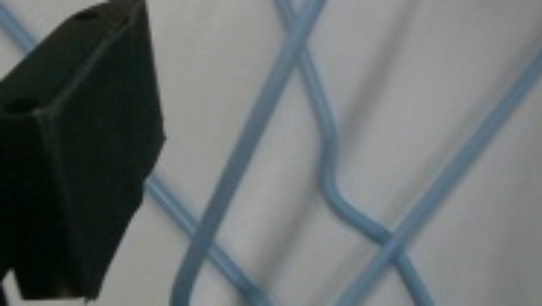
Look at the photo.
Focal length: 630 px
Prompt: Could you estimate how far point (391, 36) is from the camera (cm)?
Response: 20.0 cm

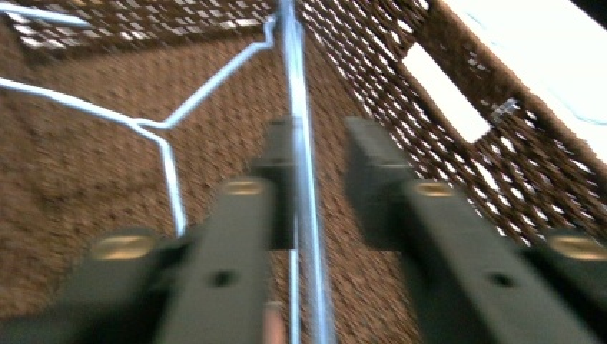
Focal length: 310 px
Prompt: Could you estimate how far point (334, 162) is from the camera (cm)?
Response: 25.1 cm

